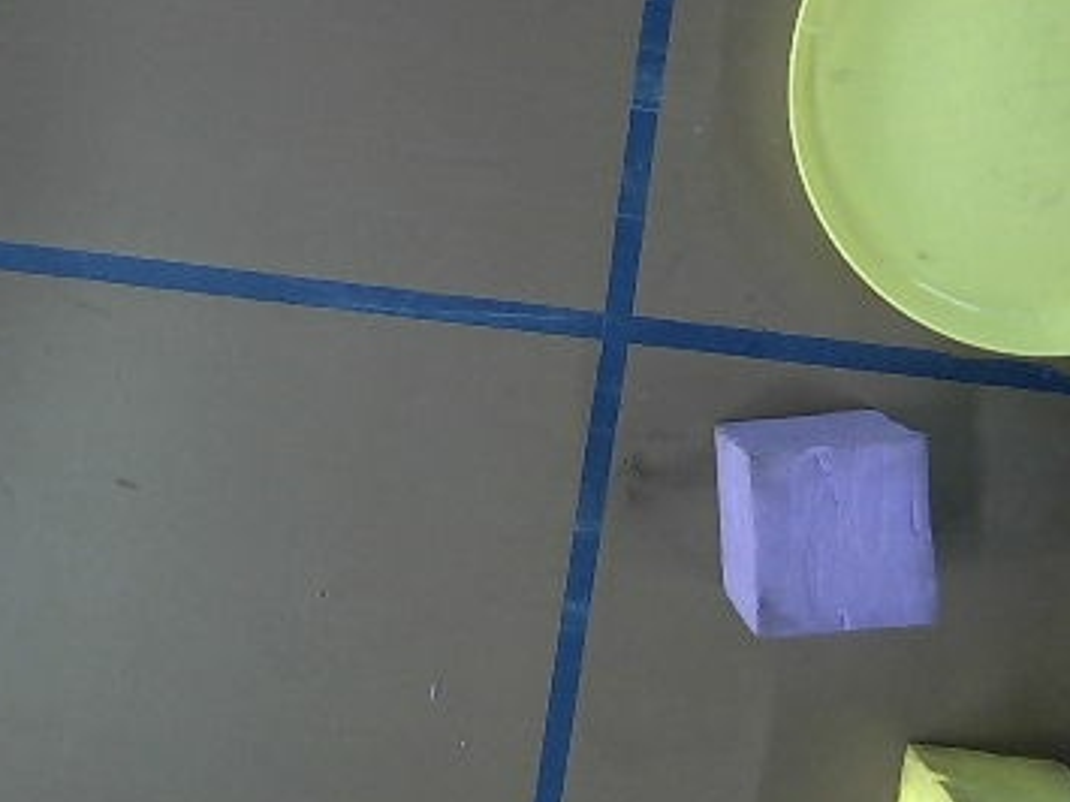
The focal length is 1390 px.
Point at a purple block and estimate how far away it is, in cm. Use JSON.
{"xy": [821, 492], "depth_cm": 44.5}
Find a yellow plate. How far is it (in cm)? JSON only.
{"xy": [1068, 40], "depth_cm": 47.6}
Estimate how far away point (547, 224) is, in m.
0.487
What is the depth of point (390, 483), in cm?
50.0
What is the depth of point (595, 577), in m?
0.506
